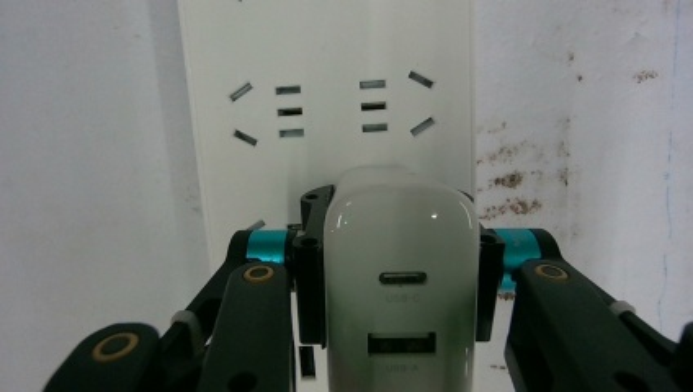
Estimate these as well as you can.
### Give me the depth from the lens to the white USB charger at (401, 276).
0.071 meters

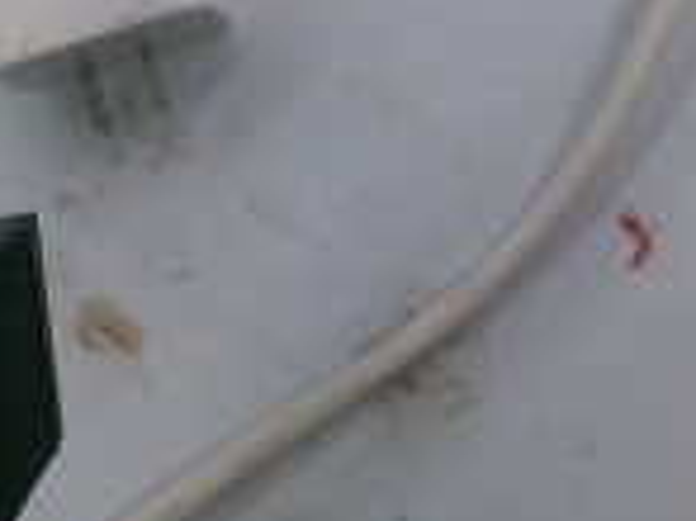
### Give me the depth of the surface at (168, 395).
0.222 meters

